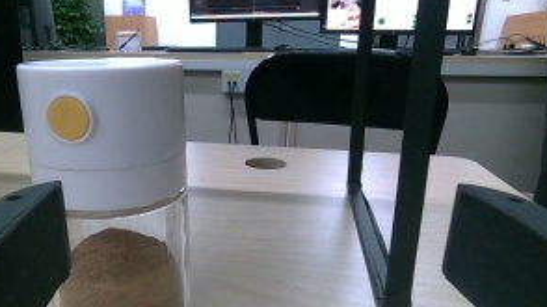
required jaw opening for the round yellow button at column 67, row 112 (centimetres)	1.4
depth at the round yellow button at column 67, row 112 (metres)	0.127
